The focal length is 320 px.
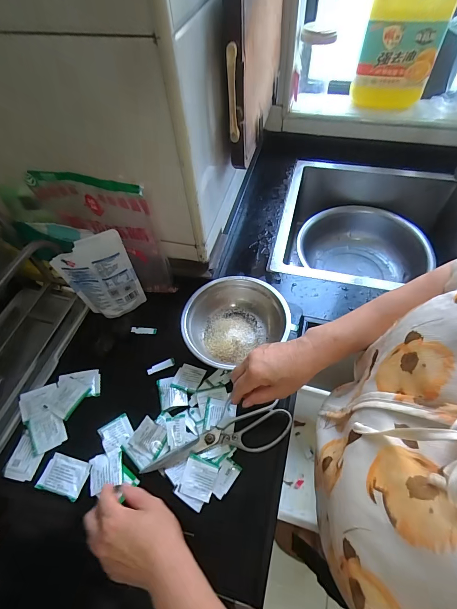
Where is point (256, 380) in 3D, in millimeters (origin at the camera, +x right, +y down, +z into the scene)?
(36, 99, 409)

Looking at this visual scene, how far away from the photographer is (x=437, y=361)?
0.260m

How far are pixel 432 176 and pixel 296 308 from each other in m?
0.575

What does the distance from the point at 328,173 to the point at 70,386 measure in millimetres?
822

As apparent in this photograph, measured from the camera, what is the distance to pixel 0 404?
1.674ft

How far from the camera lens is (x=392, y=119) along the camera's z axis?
84.6 cm

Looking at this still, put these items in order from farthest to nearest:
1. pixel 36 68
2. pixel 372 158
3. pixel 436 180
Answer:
pixel 372 158
pixel 436 180
pixel 36 68

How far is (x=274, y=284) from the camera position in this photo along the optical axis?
0.646 m

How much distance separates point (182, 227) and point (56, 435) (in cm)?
39.3

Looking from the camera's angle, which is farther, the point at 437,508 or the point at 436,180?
the point at 436,180

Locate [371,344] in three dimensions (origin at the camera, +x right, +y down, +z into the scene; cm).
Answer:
(17.8, 5.0, 39.4)

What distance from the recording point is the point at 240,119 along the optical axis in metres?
0.519

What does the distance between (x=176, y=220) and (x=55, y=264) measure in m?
0.207

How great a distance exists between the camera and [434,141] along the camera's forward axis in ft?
2.777

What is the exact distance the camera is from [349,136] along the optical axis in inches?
34.99

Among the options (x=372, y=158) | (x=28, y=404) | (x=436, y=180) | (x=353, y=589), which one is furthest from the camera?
(x=372, y=158)

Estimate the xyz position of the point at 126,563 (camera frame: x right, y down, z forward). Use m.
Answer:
(-0.107, 0.270, 0.329)

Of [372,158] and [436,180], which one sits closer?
[436,180]

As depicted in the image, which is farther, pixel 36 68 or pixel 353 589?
pixel 36 68

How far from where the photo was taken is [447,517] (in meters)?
0.193

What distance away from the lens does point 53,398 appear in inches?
20.52

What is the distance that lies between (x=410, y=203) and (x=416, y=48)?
1.164 ft

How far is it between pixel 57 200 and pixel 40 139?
11.9 centimetres
